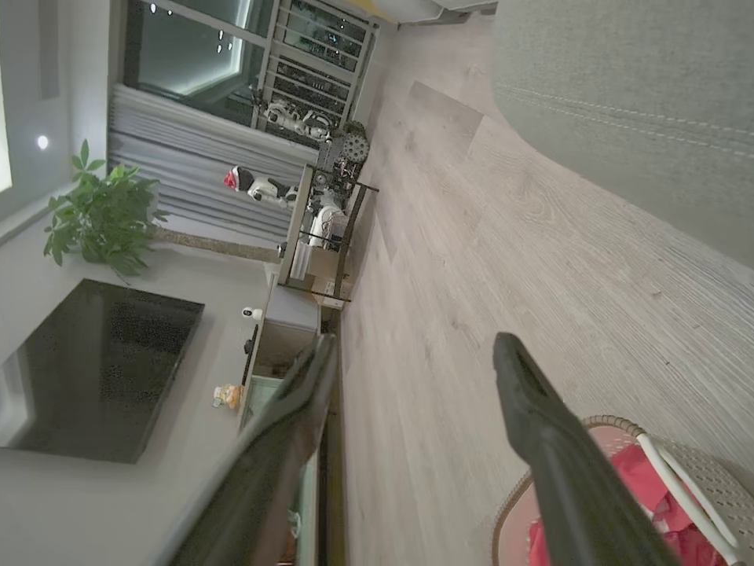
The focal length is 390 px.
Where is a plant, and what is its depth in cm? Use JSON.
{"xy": [102, 216], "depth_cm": 306.1}
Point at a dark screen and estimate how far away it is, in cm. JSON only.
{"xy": [75, 369], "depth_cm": 210.6}
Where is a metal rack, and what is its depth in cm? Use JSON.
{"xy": [323, 219], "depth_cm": 316.3}
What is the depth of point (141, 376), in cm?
217.6
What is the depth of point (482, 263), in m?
1.032
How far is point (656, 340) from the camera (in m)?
0.534
